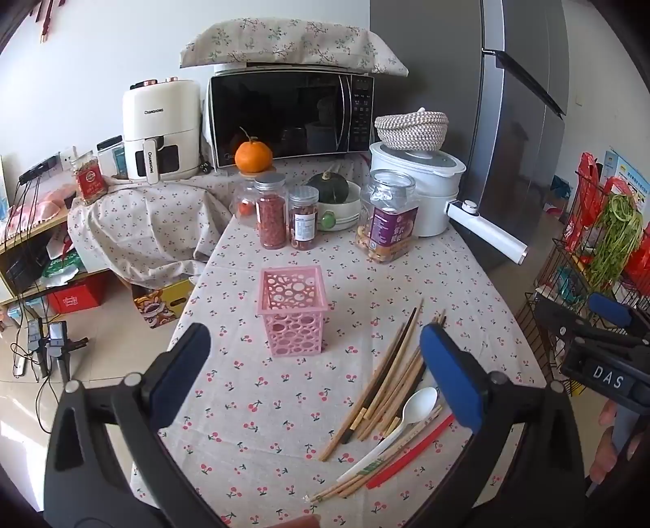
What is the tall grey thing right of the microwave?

A refrigerator

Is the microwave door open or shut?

Shut

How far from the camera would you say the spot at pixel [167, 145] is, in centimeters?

52.7cm

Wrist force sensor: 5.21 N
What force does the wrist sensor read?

The wrist force sensor reads 5.21 N.

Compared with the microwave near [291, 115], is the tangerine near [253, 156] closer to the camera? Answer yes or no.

yes

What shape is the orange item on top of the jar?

It is round, like a small pumpkin.

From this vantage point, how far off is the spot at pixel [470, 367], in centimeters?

7.3cm

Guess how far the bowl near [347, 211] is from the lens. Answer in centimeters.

52.2cm

